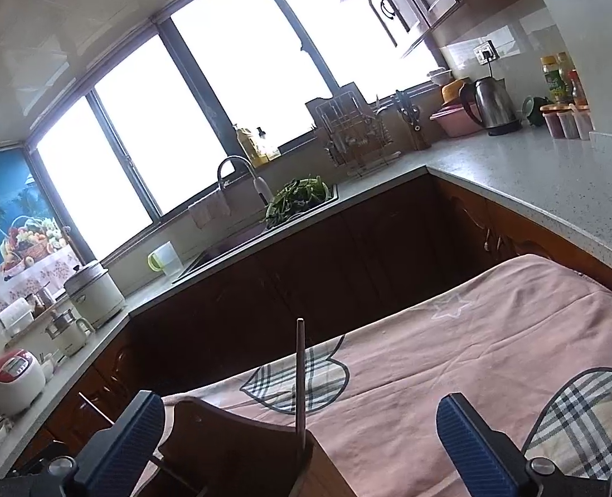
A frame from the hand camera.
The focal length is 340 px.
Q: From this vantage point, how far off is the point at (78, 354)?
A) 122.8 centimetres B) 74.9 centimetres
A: A
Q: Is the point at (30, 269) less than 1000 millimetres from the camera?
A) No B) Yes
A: A
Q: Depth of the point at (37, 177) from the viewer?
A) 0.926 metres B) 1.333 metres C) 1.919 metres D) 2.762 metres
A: C
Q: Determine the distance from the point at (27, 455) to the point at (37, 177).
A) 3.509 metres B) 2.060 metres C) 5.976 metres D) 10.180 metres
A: B
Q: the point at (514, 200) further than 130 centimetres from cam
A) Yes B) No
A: B
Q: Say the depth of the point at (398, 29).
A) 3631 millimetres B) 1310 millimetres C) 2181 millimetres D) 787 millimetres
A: B
